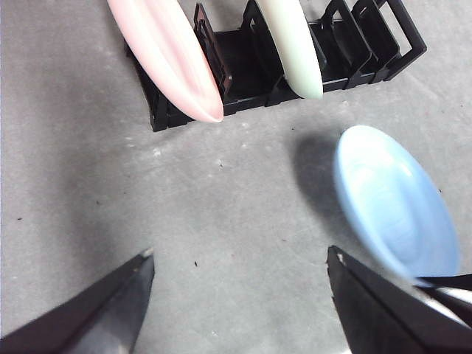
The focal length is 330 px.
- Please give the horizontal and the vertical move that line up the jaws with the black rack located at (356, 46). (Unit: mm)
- 163 millimetres right, 79 millimetres up.
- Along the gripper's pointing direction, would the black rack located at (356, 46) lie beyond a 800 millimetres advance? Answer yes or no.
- No.
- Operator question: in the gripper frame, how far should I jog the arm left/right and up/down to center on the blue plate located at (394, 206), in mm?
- 208 millimetres right, 128 millimetres down.
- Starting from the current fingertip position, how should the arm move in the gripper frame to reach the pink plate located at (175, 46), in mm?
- 72 millimetres left, 77 millimetres up, 286 millimetres forward.
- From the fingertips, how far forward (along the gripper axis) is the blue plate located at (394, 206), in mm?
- 313 millimetres.
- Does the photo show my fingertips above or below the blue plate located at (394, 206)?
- Below.
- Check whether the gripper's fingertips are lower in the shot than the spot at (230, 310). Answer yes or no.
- No.
